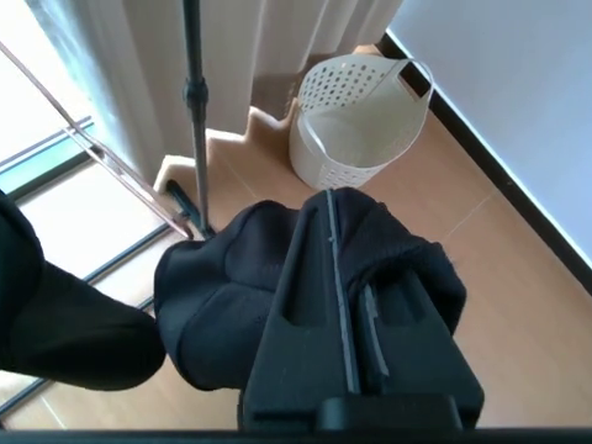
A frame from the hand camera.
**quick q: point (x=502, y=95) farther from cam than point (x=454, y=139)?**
No

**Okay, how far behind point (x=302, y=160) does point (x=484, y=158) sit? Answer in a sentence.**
The front-to-back separation from point (x=302, y=160) back to point (x=484, y=158) is 0.24 metres.

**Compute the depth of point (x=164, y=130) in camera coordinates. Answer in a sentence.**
Point (x=164, y=130) sits 1.13 metres from the camera.

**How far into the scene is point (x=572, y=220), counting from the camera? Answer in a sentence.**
Point (x=572, y=220) lies at roughly 1.35 metres from the camera.

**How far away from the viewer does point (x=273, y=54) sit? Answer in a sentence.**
The depth of point (x=273, y=54) is 1.08 metres.

